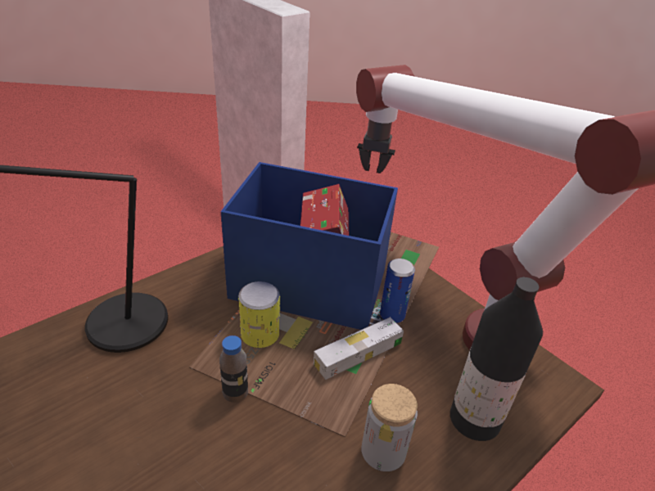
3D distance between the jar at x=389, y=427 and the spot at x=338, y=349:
23.1 centimeters
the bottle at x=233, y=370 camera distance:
85.6 centimeters
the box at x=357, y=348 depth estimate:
97.1 centimeters
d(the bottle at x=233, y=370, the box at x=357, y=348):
23.7 centimeters
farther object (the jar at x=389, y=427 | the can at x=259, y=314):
the can
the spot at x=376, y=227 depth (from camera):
114.0 centimeters
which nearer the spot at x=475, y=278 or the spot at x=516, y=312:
the spot at x=516, y=312
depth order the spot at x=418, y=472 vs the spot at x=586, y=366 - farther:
the spot at x=586, y=366
